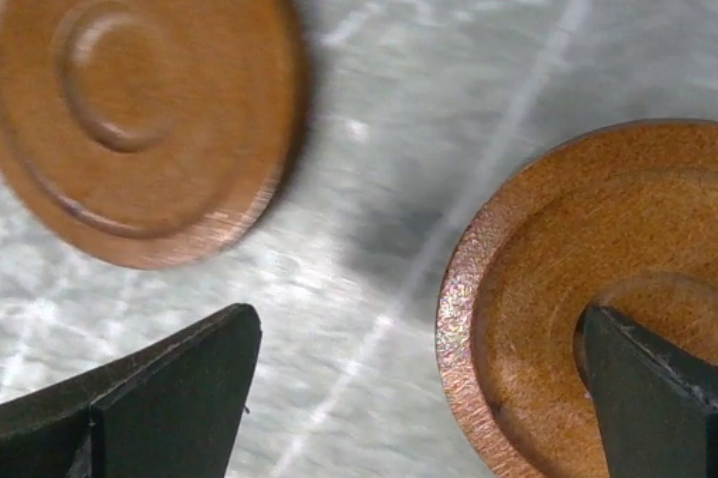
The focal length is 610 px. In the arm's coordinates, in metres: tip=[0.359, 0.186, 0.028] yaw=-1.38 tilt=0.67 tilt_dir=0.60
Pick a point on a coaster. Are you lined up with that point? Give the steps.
Coaster: at (676, 220)
Going straight down, the gripper lands at: (428, 310)
Error right in the picture ≈ 0.057 m
Error up in the picture ≈ 0.026 m
Picture right, in the arm's axes = (cos(yaw), sin(yaw)) = (cos(-1.38), sin(-1.38)) = (0.190, -0.982)
Picture up, in the arm's axes = (-sin(yaw), cos(yaw)) = (0.982, 0.190)
Move = error right × picture right + error up × picture up = 0.057 × (0.190, -0.982) + 0.026 × (0.982, 0.190) = (0.036, -0.051) m
Goal = tip + move = (0.359, 0.186) + (0.036, -0.051) = (0.395, 0.135) m
Distance to move = √(0.036² + (-0.051)²) = 0.062 m
Lined up (within 0.02 m)? 0.062 ≥ 0.02, so no
